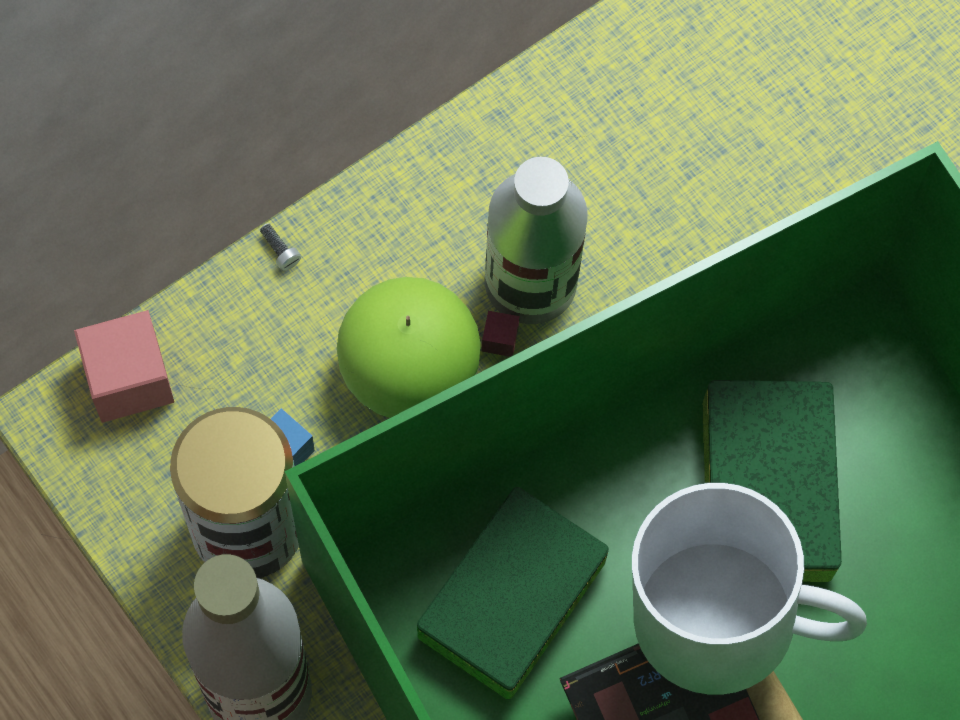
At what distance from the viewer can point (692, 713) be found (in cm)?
125.0

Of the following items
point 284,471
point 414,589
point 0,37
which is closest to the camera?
point 284,471

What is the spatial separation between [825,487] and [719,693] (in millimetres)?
154

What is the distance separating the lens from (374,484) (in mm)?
1256

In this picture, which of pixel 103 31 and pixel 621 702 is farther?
pixel 103 31

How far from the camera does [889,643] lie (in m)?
1.32

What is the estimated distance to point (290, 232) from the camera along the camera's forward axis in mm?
1409

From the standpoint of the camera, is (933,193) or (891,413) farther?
(891,413)

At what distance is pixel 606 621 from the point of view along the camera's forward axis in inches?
52.06

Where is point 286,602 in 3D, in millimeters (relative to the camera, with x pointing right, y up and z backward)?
(-100, -125, -1177)

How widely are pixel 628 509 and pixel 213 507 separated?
0.26 m

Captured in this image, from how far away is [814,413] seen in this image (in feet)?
4.38

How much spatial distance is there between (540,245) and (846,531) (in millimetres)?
251

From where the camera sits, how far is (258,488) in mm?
1222

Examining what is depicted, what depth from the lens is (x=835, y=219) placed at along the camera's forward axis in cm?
126.3

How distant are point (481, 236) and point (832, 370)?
0.23m

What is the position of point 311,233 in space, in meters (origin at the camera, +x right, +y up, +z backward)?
(-0.104, 0.078, -1.409)

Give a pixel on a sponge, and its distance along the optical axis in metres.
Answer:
(780, 457), 1.325 metres
